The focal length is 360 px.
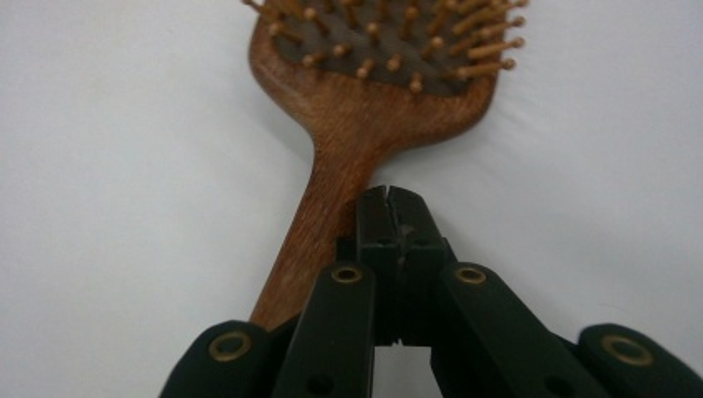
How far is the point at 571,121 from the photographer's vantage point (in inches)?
5.01

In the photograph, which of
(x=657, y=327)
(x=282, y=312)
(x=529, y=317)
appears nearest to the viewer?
(x=529, y=317)

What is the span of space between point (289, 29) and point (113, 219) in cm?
7.8

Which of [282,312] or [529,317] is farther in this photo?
[282,312]

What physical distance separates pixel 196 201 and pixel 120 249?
1.02 inches

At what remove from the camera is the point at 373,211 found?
8.4 cm

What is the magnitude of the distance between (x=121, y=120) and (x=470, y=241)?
4.78 inches

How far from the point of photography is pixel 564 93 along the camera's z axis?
0.429 ft

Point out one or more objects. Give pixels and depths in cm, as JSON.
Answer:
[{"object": "hairbrush", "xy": [365, 106], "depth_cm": 9.1}]

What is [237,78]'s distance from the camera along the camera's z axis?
0.127 metres

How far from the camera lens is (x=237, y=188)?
11.5 centimetres

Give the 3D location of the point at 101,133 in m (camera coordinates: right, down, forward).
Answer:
(-0.083, -0.022, 0.119)

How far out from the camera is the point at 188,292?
0.105 metres

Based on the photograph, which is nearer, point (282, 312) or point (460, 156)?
point (282, 312)

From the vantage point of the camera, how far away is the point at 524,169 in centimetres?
12.1

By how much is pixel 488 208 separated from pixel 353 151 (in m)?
0.053

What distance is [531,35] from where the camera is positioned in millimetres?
138

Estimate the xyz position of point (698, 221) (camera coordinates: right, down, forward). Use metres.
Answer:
(0.114, 0.007, 0.118)
